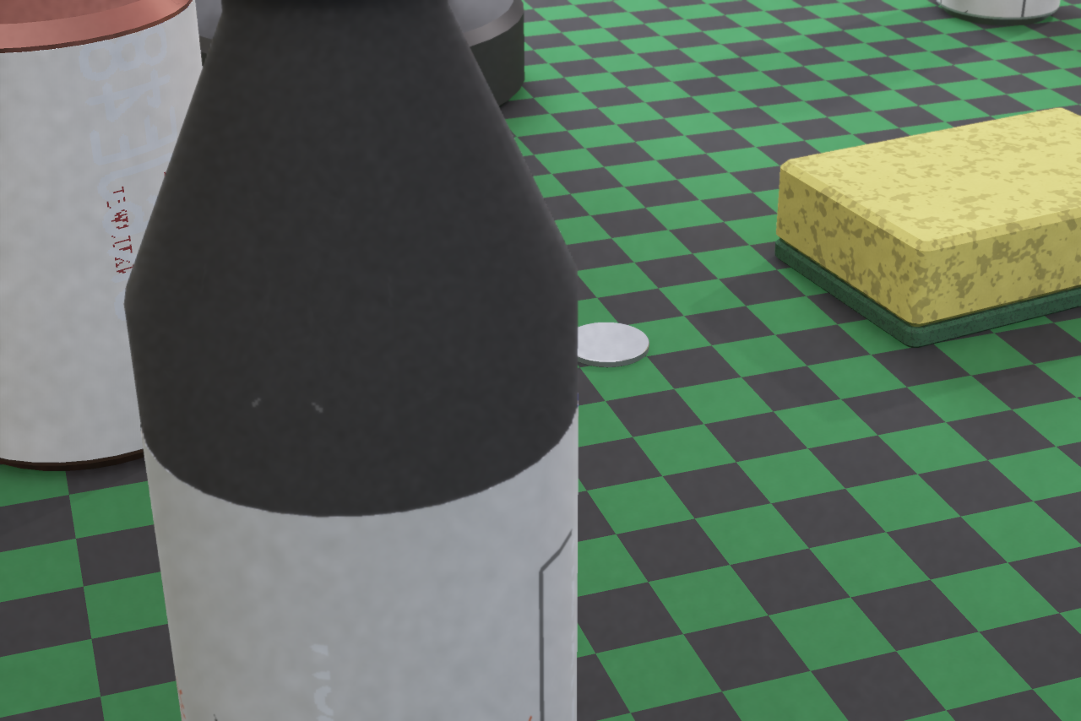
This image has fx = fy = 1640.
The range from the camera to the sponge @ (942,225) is 443 mm.
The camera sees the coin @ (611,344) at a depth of 446 mm.
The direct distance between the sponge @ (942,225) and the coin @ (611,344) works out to 95 mm.
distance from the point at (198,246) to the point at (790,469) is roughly 233 mm
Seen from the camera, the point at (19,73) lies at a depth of 344 mm.
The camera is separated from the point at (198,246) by 185 mm.
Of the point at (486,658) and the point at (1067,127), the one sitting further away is the point at (1067,127).
